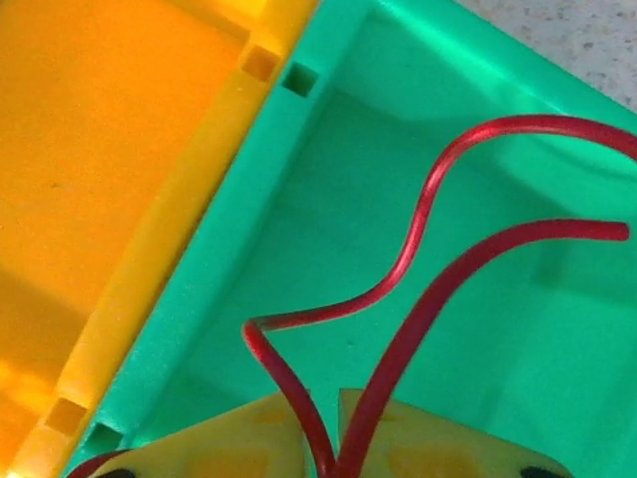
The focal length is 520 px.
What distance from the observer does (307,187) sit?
19.1 cm

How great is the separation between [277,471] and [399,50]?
0.346 ft

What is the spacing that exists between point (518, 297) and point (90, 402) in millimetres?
149

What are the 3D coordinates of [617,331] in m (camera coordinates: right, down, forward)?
(0.081, 0.025, 0.142)

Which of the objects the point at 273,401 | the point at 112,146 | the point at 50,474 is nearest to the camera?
the point at 273,401

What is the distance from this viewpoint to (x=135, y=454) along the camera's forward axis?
68 mm

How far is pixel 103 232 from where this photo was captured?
186 millimetres

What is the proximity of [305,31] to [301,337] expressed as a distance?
113mm

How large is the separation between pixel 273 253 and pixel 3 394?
0.327 feet

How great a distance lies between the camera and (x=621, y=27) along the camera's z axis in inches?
8.08

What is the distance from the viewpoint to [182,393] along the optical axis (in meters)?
0.19

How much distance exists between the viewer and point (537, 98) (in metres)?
0.12

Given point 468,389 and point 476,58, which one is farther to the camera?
point 468,389

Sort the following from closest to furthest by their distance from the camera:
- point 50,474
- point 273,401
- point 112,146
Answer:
point 273,401, point 50,474, point 112,146

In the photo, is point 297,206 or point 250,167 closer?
point 250,167

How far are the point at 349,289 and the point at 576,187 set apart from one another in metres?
0.08

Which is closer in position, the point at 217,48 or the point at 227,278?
the point at 227,278

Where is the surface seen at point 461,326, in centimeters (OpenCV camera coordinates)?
(5.4, 3.3, 19.7)

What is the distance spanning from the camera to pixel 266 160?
4.52 inches

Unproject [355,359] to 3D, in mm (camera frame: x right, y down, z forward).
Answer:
(14, 44, 195)

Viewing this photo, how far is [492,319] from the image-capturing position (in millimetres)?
197

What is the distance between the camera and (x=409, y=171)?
19.4 cm

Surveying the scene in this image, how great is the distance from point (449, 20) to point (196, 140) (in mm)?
64
